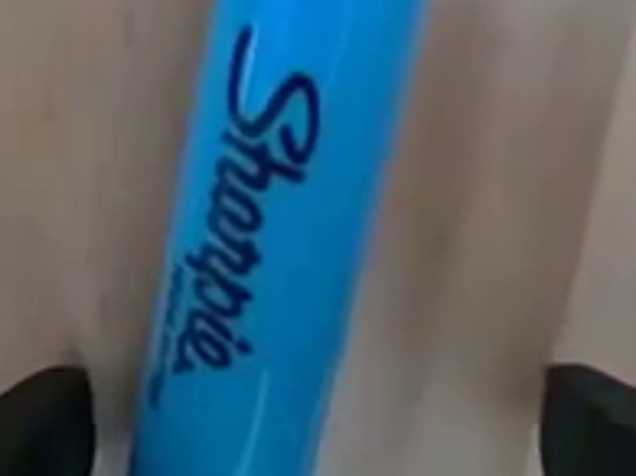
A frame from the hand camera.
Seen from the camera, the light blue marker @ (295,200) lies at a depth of 8.7 cm.
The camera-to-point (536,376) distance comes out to 10.8 cm.
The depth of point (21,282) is 9.6 cm.
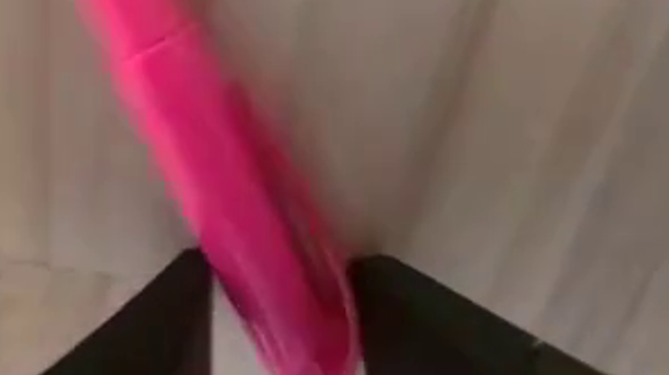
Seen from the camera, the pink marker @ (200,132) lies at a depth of 8.1 cm.
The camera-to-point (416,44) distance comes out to 8.5 cm.
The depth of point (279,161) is 8.7 cm.
